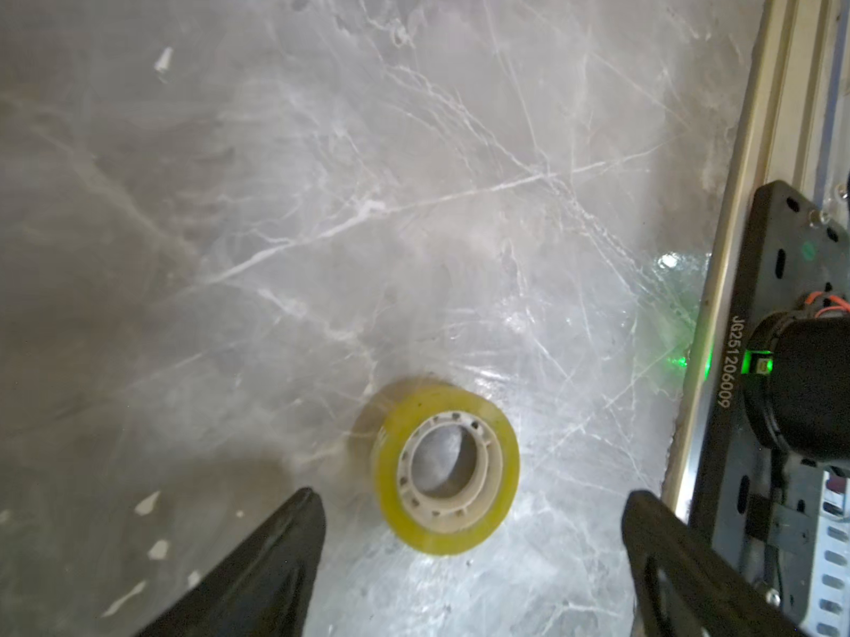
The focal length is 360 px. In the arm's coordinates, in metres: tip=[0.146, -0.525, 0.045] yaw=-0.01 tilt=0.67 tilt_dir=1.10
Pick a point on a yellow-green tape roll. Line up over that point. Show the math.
Yellow-green tape roll: at (442, 524)
Where the gripper would land: (433, 467)
Error right in the image ≈ -0.001 m
Error up in the image ≈ -0.012 m
Image right, in the arm's axes = (cos(yaw), sin(yaw)) = (cos(-0.01), sin(-0.01)) = (1.000, -0.010)
Image up, in the arm's axes = (-sin(yaw), cos(yaw)) = (0.010, 1.000)
Move = error right * image right + error up * image up = -0.001 * (1.000, -0.010) + (-0.012) * (0.010, 1.000) = (-0.001, -0.012) m
New position = tip + move = (0.146, -0.525) + (-0.001, -0.012) = (0.145, -0.537) m
Distance to move = sqrt((-0.001)^2 + (-0.012)^2) = 0.012 m
Lined up before moving (within 0.02 m)? 0.012 < 0.02, so yes
